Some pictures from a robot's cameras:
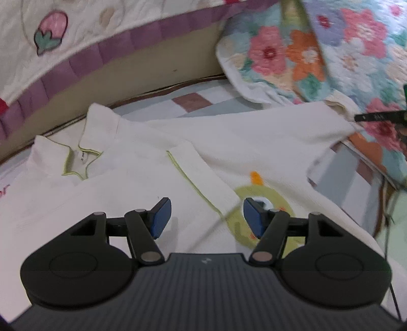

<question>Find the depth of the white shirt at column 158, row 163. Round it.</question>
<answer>24 centimeters</answer>
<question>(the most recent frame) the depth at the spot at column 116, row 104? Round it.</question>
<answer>34 centimeters</answer>
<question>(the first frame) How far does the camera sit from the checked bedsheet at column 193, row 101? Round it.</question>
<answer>37 centimeters</answer>
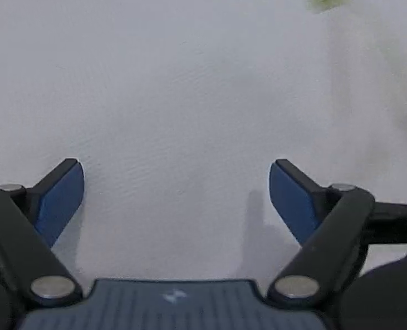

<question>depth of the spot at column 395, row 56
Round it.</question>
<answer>23 centimeters</answer>
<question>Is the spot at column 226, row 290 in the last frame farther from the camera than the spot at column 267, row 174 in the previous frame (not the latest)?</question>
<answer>no</answer>
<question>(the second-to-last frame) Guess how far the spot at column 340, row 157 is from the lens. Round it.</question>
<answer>32 centimeters</answer>
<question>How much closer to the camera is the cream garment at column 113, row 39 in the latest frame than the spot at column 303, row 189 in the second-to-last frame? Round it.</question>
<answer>3 centimeters</answer>
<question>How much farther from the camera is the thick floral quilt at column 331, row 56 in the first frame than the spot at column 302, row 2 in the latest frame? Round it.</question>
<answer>15 centimeters</answer>
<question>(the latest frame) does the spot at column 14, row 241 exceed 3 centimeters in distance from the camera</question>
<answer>yes</answer>
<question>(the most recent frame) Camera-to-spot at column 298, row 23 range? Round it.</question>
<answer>23 centimeters</answer>
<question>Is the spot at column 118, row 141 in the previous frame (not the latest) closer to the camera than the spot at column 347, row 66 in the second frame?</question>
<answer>no</answer>
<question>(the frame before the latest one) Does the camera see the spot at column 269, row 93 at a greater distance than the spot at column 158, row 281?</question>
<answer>yes</answer>
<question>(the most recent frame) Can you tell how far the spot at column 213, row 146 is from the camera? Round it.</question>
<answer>19 centimeters</answer>
